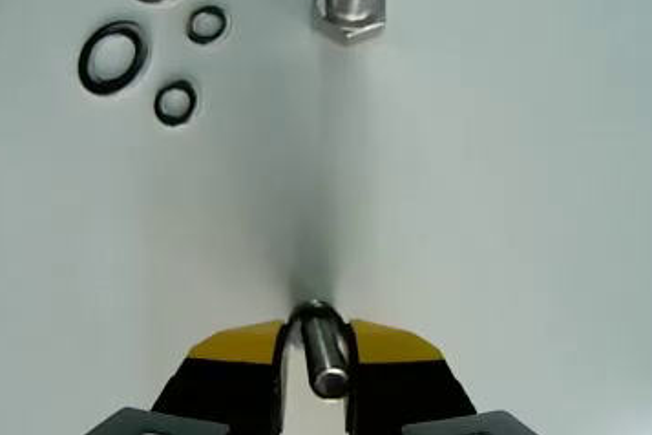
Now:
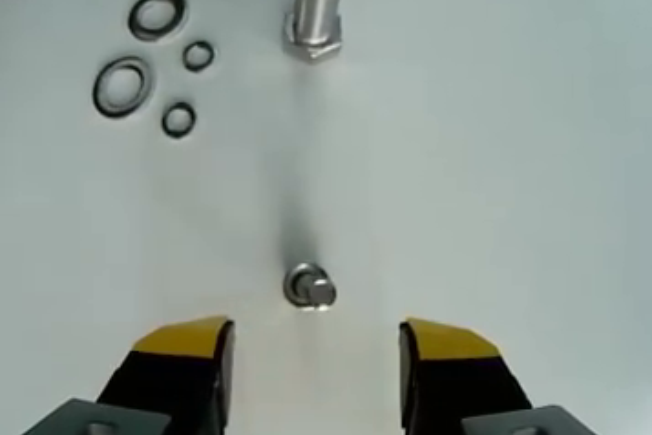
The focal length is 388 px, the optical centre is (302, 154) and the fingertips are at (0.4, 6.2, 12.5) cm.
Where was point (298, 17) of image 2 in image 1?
out of view
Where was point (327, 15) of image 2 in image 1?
out of view
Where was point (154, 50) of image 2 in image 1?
[154, 14]
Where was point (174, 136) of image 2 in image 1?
[169, 122]
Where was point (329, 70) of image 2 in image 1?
[367, 53]
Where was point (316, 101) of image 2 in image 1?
[350, 90]
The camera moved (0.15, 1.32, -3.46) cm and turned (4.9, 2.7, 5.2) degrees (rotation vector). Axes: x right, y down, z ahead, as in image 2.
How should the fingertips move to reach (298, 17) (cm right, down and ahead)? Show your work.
In image 1: out of view, so can't triangulate
Depth by eye ≈ 17.4 cm
Right of the camera ≈ -0.2 cm
Down from the camera ≈ -6.4 cm
Offset = (right, down, depth) - fingertips = (-0.2, -6.4, 17.4) - (0.4, 6.2, 12.5) = (-0.6, -12.6, 4.9) cm
Would the fingertips close on that exact spot? no
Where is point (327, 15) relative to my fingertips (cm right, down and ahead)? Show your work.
In image 1: out of view, so can't triangulate
Depth by eye ≈ 16.8 cm
Right of the camera ≈ 1.2 cm
Down from the camera ≈ -6.3 cm
Offset = (right, down, depth) - fingertips = (1.2, -6.3, 16.8) - (0.4, 6.2, 12.5) = (0.8, -12.5, 4.3) cm
Would the fingertips close on that exact spot? no
